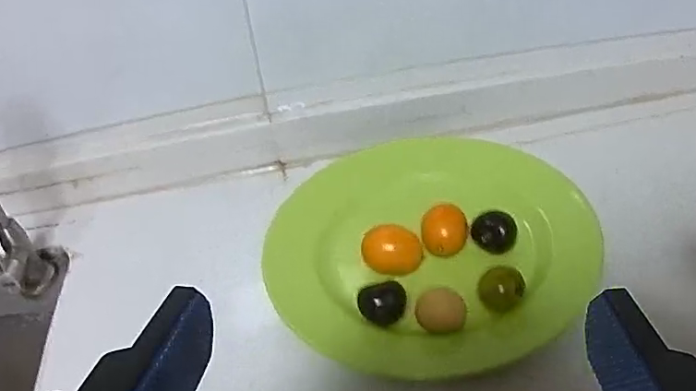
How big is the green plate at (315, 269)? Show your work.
Actual span ~ 21.4 cm
Edge pixels: (262, 259), (602, 259)
Apparent span = 602 - 262 = 340 px
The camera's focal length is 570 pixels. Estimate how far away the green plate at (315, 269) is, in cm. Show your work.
Distance = focal length * actual span / apparent span = 570 * 21.4 / 340 = 35.9 cm
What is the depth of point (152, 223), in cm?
42.0
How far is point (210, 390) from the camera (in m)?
0.292
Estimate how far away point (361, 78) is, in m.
0.461
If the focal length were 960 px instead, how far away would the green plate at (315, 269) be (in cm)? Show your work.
Distance = focal length * actual span / apparent span = 960 * 21.4 / 340 = 60.4 cm
